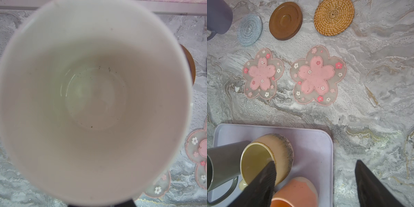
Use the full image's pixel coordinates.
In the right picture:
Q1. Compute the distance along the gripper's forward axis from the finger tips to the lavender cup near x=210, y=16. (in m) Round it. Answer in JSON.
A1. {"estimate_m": 0.26}

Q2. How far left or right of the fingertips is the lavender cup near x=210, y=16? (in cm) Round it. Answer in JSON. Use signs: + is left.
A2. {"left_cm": 23}

